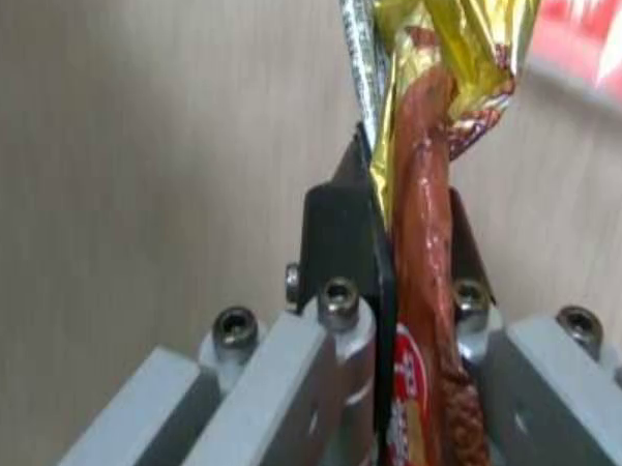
| the surface at <33, 107>–the surface at <540, 67> distance | 240 millimeters |
| range to the surface at <540, 67> | 203 millimeters |
| camera depth of the surface at <574, 280> | 191 millimeters |
| Euclidean the surface at <259, 155>–the surface at <574, 280> | 140 millimeters |
